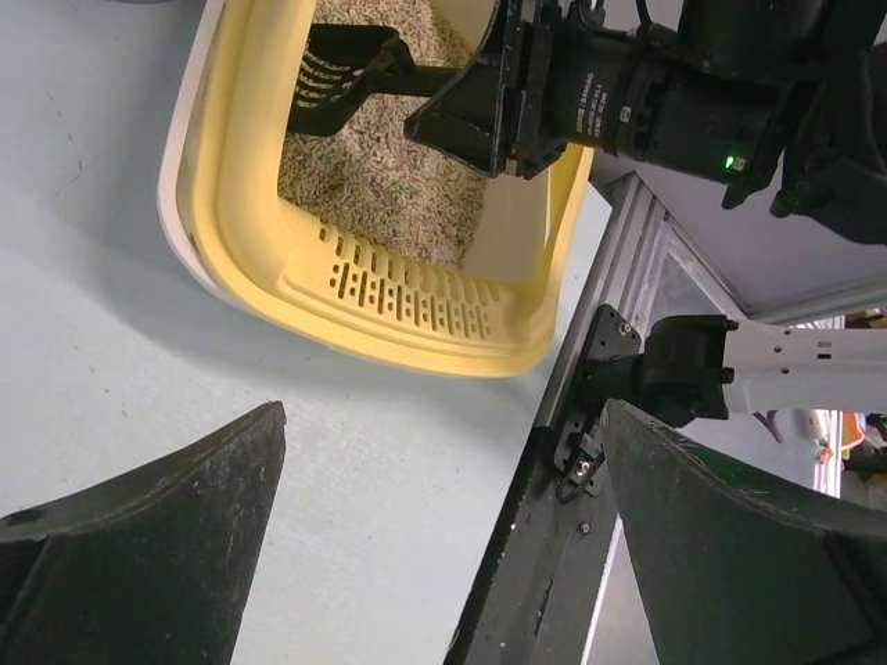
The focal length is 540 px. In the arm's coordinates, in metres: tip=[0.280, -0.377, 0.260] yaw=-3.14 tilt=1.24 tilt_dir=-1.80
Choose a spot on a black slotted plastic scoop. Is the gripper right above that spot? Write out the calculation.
Black slotted plastic scoop: pixel (352, 63)
Spot straight below the gripper: (230, 456)
Gap right in the picture ≈ 0.034 m
Gap up in the picture ≈ 0.262 m
Picture right, in the arm's axes = (cos(yaw), sin(yaw)) = (cos(-3.14), sin(-3.14)) = (-1.000, -0.002)
Picture up, in the arm's axes = (-sin(yaw), cos(yaw)) = (0.002, -1.000)
Move = gap right × picture right + gap up × picture up = 0.034 × (-1.000, -0.002) + 0.262 × (0.002, -1.000) = (-0.033, -0.262) m
New position = tip + move = (0.280, -0.377) + (-0.033, -0.262) = (0.247, -0.639) m
Distance to move = √((-0.033)² + (-0.262)²) = 0.264 m
Lined up (within 0.02 m)? 0.264 ≥ 0.02, so no
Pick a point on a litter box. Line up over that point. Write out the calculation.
Litter box: pixel (279, 262)
Spot straight below the gripper: (230, 456)
Gap right in the picture ≈ -0.008 m, after correcting for the viewing angle (in raw pixels, the point is right of the landing spot)
Gap up in the picture ≈ 0.095 m
Picture right, in the arm's axes = (cos(yaw), sin(yaw)) = (cos(-3.14), sin(-3.14)) = (-1.000, -0.002)
Picture up, in the arm's axes = (-sin(yaw), cos(yaw)) = (0.002, -1.000)
Move = gap right × picture right + gap up × picture up = -0.008 × (-1.000, -0.002) + 0.095 × (0.002, -1.000) = (0.008, -0.095) m
New position = tip + move = (0.280, -0.377) + (0.008, -0.095) = (0.288, -0.472) m
Distance to move = √(0.008² + (-0.095)²) = 0.095 m
Already lined up (within 0.02 m)? 0.095 ≥ 0.02, so no
